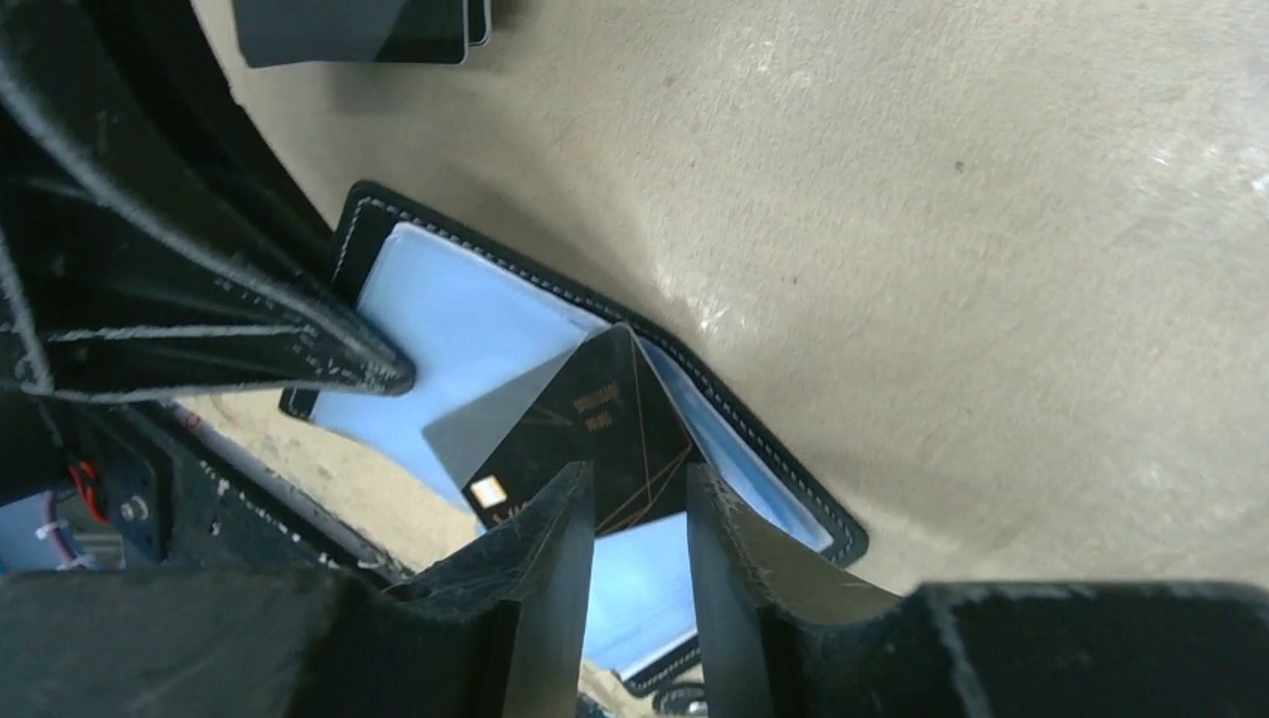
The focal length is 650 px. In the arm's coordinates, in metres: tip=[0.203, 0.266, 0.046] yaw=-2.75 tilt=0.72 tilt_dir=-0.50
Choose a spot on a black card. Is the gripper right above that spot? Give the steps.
Black card: pixel (600, 418)
Where the gripper would land: (685, 445)
Error right in the picture ~ -0.024 m
Error up in the picture ~ 0.005 m
Picture right, in the arm's axes = (cos(yaw), sin(yaw)) = (cos(-2.75), sin(-2.75)) = (-0.924, -0.382)
Picture up, in the arm's axes = (-sin(yaw), cos(yaw)) = (0.382, -0.924)
Move = error right * picture right + error up * picture up = -0.024 * (-0.924, -0.382) + 0.005 * (0.382, -0.924) = (0.024, 0.005) m
New position = tip + move = (0.203, 0.266) + (0.024, 0.005) = (0.227, 0.271) m
Distance to move = sqrt(0.024**2 + 0.005**2) = 0.025 m
Lined up (within 0.02 m)? 0.025 >= 0.02, so no
